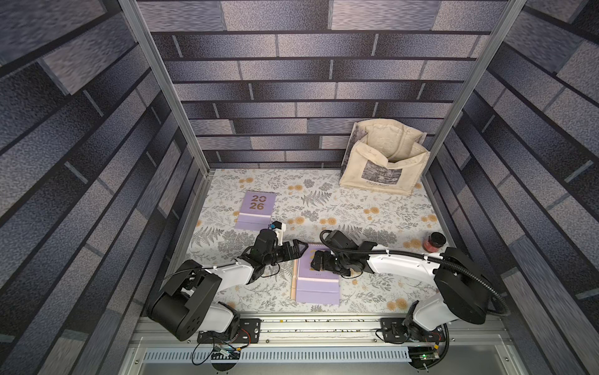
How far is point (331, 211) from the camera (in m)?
1.066
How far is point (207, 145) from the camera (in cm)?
115.0
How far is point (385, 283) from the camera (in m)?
0.860
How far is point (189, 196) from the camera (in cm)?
112.6
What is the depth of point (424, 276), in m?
0.493
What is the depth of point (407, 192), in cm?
113.0
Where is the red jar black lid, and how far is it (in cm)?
(435, 240), 92.1 cm
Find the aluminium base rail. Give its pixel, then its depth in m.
(359, 341), 0.746 m
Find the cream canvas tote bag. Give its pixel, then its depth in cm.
(389, 156), 113.5 cm
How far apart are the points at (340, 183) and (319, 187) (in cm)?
10.9
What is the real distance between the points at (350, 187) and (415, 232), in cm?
35.5
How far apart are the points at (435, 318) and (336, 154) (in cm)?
83.6
